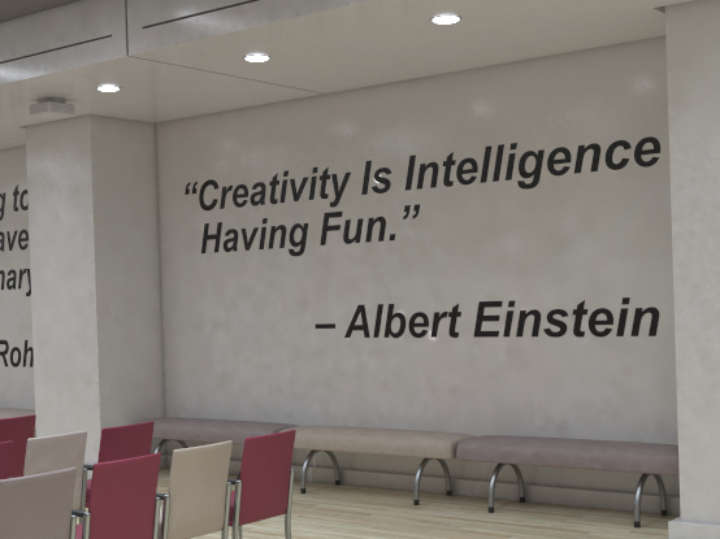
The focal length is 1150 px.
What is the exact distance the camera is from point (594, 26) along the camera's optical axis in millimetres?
8112

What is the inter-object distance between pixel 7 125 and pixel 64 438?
542 cm

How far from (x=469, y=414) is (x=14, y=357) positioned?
6.09 m

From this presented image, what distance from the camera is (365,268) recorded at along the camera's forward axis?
1016 centimetres

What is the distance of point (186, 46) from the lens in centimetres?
825

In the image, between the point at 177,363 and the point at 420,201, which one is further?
the point at 177,363

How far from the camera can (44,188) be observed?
11494 millimetres

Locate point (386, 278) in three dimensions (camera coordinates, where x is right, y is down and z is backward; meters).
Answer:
(0.23, 0.08, -10.04)

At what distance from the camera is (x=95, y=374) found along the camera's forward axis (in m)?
11.0

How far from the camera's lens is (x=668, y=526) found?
7553mm

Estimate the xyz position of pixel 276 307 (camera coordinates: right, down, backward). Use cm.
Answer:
(-79, 35, -1079)

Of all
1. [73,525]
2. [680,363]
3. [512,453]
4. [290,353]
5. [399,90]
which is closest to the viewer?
[73,525]

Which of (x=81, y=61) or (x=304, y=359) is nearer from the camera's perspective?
(x=81, y=61)

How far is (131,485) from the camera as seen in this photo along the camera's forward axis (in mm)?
5835

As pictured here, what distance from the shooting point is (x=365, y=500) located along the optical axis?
9388 millimetres

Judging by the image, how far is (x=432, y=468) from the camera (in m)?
9.75

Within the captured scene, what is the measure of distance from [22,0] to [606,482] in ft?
18.9

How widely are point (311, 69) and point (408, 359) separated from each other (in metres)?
2.58

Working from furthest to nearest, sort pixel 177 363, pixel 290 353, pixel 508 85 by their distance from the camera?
pixel 177 363
pixel 290 353
pixel 508 85

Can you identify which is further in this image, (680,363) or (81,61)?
(81,61)

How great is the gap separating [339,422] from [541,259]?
249 cm

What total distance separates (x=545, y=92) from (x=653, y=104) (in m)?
0.90

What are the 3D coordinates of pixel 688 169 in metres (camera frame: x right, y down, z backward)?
(2.13, -0.65, -7.55)
